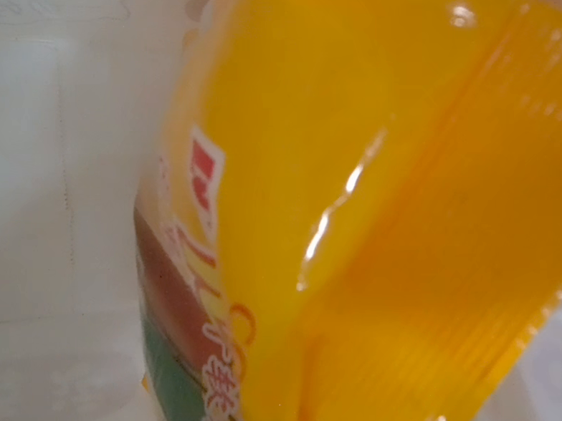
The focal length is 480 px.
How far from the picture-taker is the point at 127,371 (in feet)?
0.752

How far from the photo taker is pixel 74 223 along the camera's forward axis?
0.774ft

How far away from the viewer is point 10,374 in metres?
0.222

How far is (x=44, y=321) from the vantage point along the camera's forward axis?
0.229 metres

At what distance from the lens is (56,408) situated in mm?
223

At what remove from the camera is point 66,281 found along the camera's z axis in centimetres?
23.3

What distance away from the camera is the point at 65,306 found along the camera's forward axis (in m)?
0.231

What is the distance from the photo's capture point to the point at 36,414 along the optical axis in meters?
0.221
